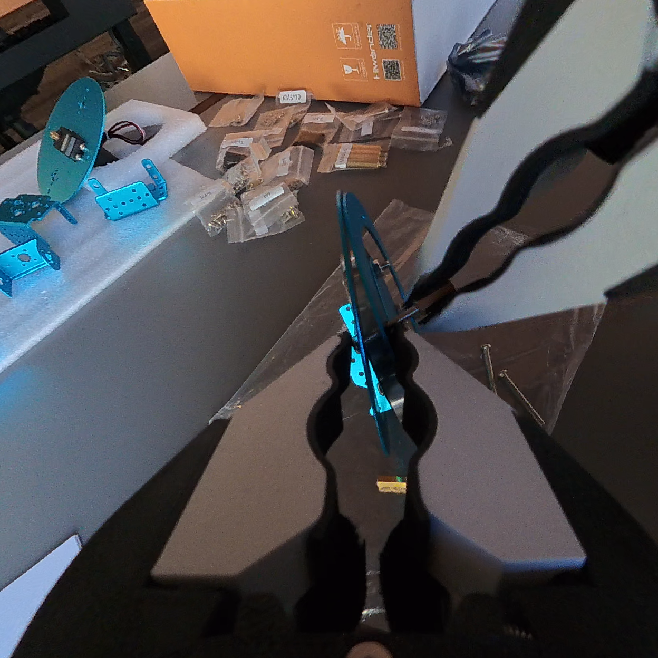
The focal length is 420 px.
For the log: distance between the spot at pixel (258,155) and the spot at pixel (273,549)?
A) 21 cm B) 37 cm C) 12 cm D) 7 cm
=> B
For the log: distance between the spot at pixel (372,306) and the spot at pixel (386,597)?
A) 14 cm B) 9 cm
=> A
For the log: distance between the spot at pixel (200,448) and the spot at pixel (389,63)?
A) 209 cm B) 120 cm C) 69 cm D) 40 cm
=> D
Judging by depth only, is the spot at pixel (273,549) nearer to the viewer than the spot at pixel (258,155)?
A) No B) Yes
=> B
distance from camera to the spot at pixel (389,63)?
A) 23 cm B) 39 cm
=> B
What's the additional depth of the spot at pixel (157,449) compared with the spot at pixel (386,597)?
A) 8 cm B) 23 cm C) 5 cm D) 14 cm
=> A
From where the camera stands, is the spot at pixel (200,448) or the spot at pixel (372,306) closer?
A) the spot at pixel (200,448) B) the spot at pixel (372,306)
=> A
